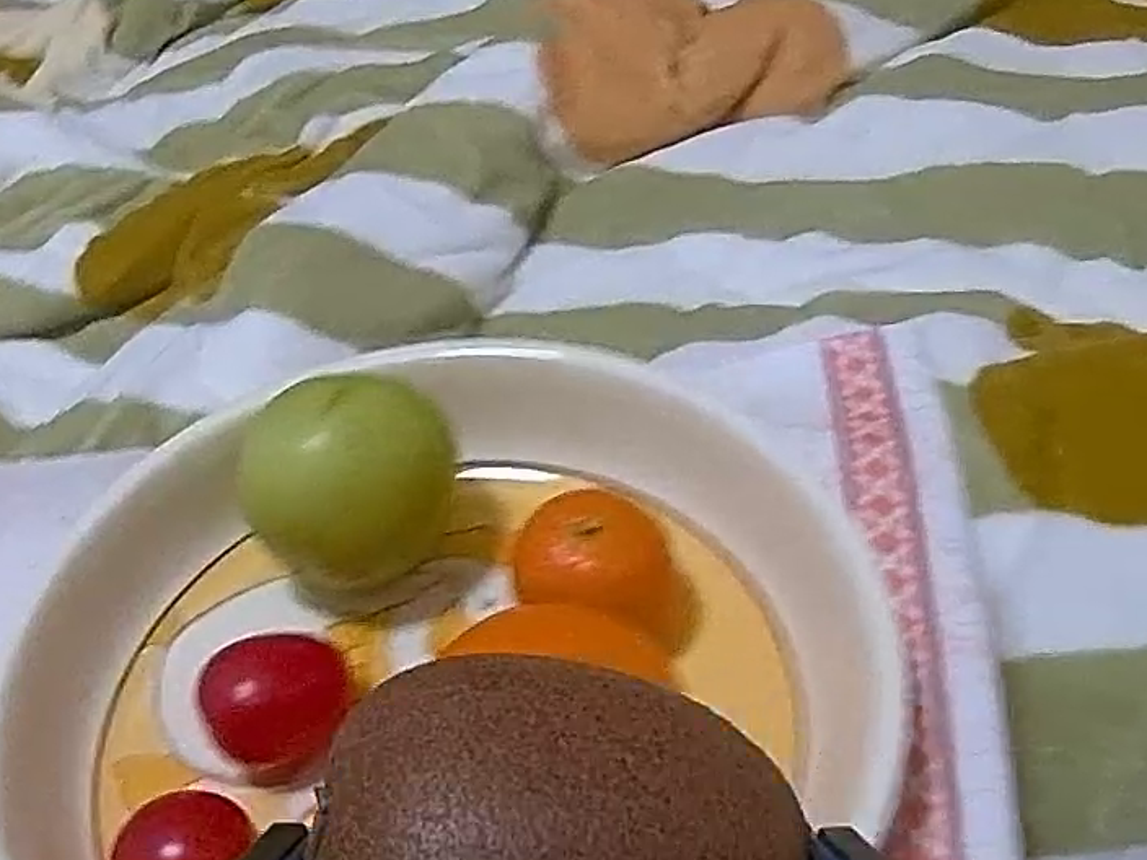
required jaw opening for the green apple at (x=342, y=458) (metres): 0.050
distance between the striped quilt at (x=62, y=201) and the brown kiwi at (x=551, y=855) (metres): 0.787
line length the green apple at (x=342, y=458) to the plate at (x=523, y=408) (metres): 0.058
